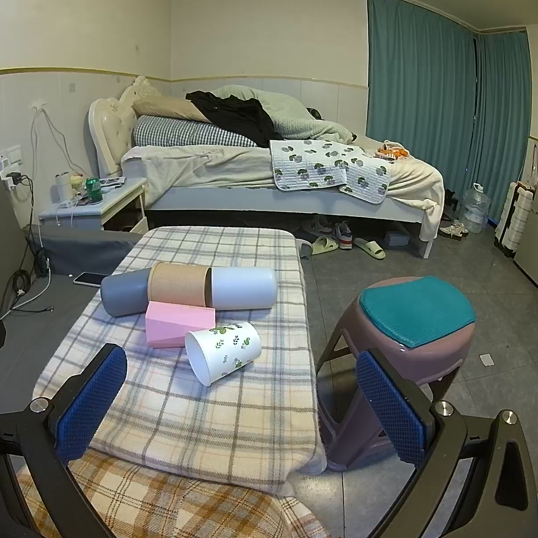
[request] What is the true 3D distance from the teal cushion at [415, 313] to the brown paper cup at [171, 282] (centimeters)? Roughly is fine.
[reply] about 49 centimeters
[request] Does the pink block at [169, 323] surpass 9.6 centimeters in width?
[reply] nope
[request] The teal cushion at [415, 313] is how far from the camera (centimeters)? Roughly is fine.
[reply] about 50 centimeters
